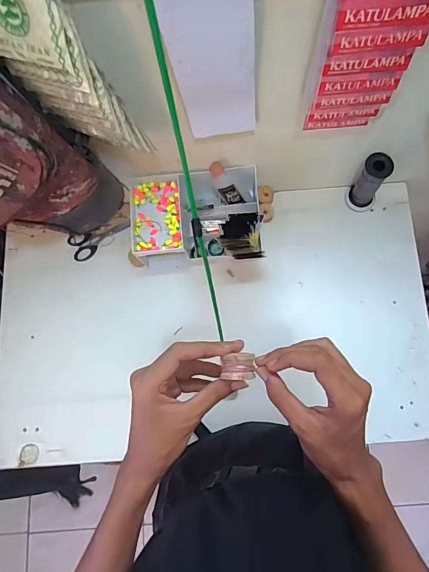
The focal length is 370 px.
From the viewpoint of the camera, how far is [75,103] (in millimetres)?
421

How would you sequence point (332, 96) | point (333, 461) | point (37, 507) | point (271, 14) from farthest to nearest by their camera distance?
point (37, 507)
point (332, 96)
point (271, 14)
point (333, 461)

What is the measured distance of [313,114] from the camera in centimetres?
51.6

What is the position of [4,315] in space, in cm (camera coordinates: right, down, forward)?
(-40.1, 5.8, 74.9)

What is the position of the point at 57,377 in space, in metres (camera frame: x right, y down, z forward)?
(-0.294, 0.175, 0.730)

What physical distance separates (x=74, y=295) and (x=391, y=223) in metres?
0.645

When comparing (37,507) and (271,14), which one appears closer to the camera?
(271,14)

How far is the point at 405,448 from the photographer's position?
121.3 cm

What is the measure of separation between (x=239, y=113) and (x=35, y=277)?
50.4cm

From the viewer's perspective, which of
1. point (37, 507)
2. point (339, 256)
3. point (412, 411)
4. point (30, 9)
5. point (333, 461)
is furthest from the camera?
point (37, 507)

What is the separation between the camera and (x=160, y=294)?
73.9cm

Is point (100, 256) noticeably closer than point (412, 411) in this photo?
No

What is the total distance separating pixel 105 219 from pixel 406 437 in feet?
2.113

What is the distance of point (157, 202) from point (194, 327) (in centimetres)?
24.0

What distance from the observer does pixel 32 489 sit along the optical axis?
82.6cm

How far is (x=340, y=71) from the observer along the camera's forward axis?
0.428 meters

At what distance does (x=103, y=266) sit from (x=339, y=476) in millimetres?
590

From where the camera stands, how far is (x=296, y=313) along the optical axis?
71.1 cm

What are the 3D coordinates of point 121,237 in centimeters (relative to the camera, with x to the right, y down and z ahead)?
(-18.2, -9.6, 76.4)

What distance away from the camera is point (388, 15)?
0.353m

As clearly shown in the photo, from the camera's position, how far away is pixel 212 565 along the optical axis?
11.34 inches

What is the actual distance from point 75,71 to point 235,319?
1.562ft

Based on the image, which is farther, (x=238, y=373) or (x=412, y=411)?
(x=412, y=411)
